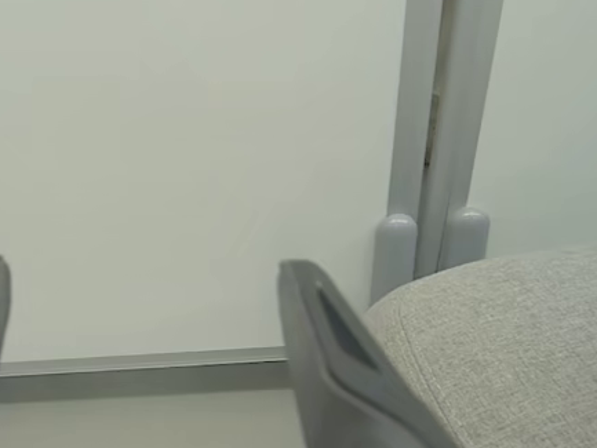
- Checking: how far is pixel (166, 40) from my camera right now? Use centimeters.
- Approximately 58.3 cm.
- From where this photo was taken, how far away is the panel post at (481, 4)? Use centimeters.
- Its depth is about 63.3 cm.
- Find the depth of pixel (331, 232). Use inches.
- I'd say 27.9 in.
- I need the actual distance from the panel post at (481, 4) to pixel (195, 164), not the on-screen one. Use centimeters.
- 28.1 cm or so.
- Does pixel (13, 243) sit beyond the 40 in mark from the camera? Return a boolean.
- false
